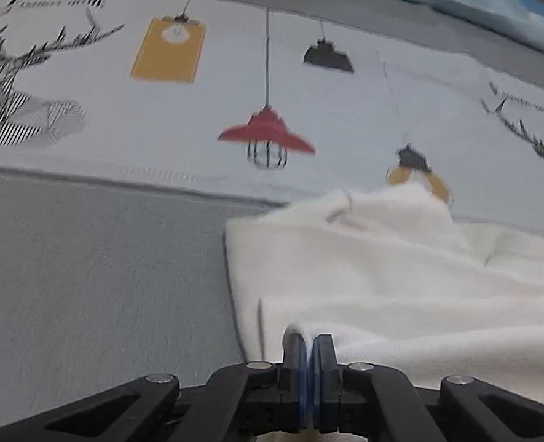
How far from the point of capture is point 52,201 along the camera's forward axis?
0.954 ft

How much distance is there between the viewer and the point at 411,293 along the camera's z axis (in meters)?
0.274

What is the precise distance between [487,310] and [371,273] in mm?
79

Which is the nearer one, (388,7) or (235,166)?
(235,166)

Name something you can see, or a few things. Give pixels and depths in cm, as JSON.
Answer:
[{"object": "pale printed strip", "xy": [198, 86], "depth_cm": 39.9}, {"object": "white garment", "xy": [476, 302], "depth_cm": 26.6}]

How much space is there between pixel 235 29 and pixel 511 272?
0.376 meters

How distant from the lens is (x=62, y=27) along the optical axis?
417 mm

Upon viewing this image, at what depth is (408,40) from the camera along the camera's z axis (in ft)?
1.868

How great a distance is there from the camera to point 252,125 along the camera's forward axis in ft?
1.255

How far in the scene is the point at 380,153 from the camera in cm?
40.0

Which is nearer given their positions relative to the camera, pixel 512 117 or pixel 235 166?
pixel 235 166

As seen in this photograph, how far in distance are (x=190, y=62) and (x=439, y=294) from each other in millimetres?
309

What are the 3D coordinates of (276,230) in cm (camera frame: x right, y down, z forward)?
(0.3, 0.6, 28.6)

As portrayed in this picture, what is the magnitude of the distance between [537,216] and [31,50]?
53.1cm

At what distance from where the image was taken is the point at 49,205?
289 millimetres

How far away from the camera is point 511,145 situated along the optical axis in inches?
18.60

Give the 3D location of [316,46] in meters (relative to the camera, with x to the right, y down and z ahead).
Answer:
(0.048, -0.200, 0.495)

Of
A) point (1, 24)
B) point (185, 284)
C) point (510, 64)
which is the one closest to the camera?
point (185, 284)
